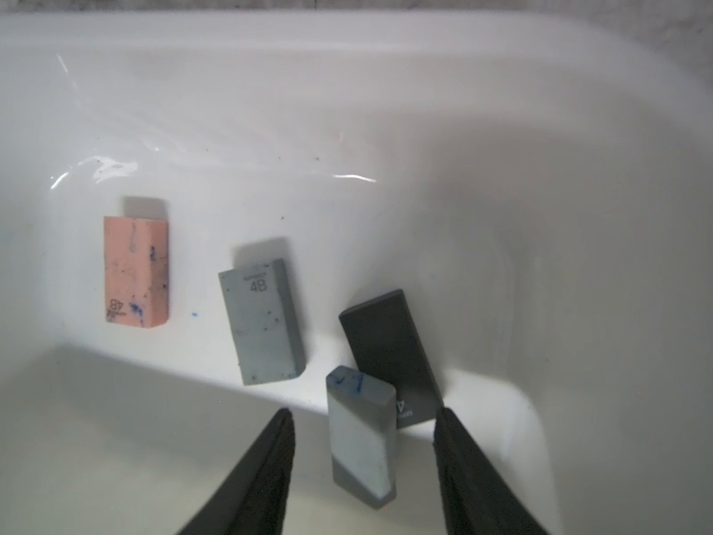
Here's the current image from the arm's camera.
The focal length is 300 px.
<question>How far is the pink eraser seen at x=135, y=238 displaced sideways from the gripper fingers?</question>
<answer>left by 97 mm</answer>
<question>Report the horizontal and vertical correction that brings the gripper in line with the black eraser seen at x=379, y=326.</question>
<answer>right by 4 mm; up by 19 mm</answer>
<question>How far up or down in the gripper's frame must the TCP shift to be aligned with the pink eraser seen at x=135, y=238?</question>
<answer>up by 40 mm</answer>
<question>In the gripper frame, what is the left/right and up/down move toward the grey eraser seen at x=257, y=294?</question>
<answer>left by 43 mm; up by 25 mm</answer>
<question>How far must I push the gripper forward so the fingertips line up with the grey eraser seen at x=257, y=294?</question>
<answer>35 mm</answer>
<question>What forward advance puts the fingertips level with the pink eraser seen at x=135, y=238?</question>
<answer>51 mm</answer>
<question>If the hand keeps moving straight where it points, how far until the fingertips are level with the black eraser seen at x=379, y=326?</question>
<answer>25 mm</answer>
